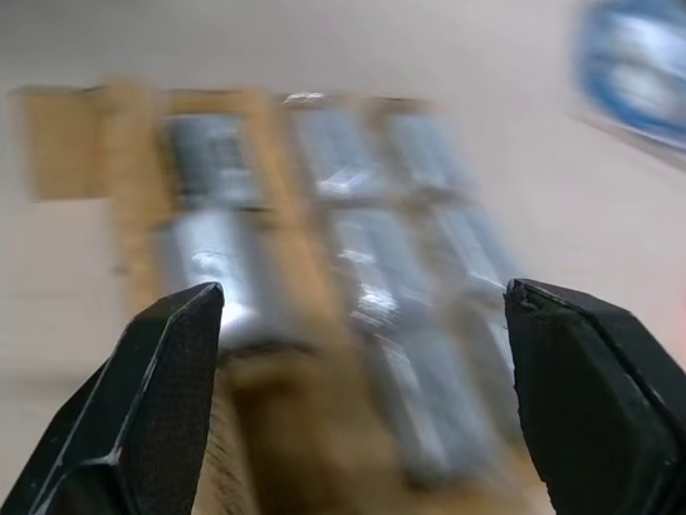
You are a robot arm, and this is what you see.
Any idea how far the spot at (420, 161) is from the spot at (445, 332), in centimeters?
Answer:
7.6
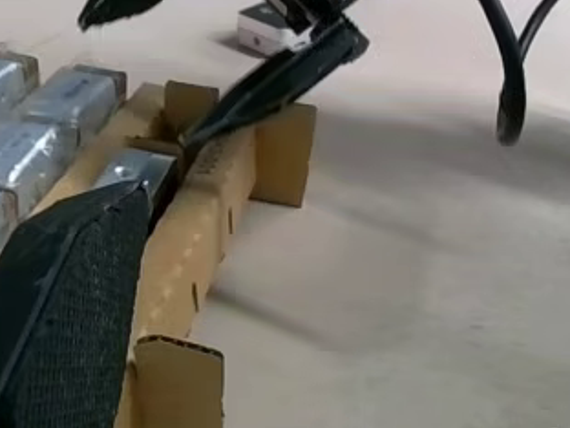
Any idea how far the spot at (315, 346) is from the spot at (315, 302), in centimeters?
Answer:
2.2
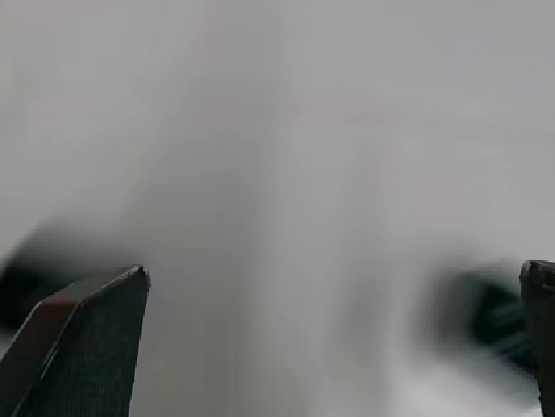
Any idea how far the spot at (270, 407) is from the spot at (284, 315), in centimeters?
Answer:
3.6
